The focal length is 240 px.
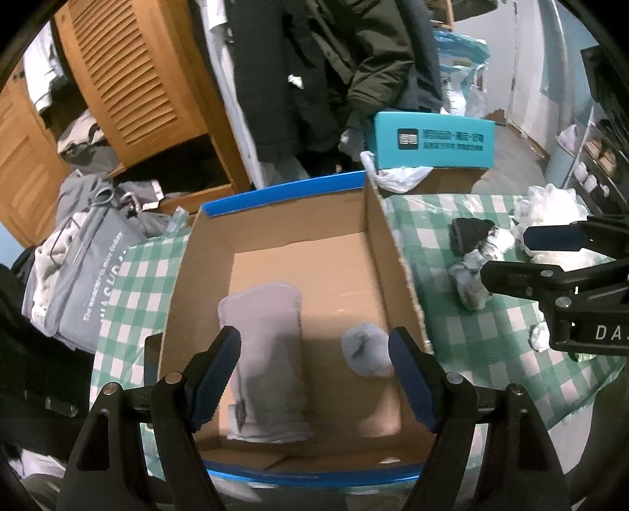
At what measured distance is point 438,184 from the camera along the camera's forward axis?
0.56 metres

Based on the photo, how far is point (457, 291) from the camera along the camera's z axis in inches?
10.76

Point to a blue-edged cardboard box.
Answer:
(379,239)

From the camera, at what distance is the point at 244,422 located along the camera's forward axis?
17.9 cm

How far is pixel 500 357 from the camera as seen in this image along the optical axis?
218 millimetres

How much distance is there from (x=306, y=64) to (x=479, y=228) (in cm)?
48.9

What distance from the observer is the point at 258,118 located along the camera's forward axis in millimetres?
478

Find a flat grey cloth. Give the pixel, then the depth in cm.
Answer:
(267, 353), 24.1 cm

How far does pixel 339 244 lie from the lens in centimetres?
35.2

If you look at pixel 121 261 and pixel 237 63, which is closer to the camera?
pixel 237 63

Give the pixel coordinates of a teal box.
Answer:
(432,140)

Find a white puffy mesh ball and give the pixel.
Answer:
(550, 208)

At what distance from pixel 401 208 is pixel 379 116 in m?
0.25

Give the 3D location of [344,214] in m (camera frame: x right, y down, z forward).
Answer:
(0.043, -0.068, 0.323)

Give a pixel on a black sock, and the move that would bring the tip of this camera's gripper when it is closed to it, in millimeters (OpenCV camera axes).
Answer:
[467,232], offset (214, -80, 152)

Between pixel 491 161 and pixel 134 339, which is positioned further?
pixel 491 161

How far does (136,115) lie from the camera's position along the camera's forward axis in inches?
18.66

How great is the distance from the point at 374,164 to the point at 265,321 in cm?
43.9

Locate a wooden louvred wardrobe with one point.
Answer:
(130,79)

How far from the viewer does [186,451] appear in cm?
4.1

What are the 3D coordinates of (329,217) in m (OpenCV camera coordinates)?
(0.023, -0.065, 0.327)

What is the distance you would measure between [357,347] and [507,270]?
0.530 feet

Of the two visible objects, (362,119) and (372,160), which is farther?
(372,160)
